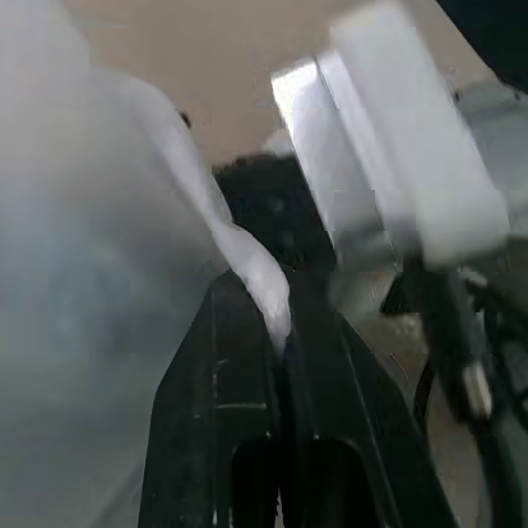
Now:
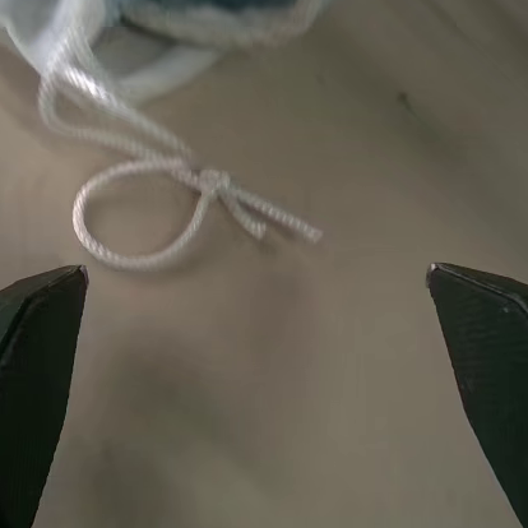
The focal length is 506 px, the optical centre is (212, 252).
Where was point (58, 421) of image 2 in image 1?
on the gripper
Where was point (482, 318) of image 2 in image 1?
on the gripper
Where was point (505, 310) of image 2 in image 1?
on the gripper
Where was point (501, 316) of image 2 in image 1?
on the gripper
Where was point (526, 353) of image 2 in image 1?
on the gripper
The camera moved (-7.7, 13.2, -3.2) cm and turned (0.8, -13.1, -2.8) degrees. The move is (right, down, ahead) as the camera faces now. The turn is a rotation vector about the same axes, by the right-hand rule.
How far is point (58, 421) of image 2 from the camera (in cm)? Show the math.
Same point in image 1: it moves with the camera, so can't triangulate
Estimated depth ≈ 8.2 cm
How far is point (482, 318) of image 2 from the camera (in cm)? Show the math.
Same point in image 1: it moves with the camera, so can't triangulate
Estimated depth ≈ 8.2 cm
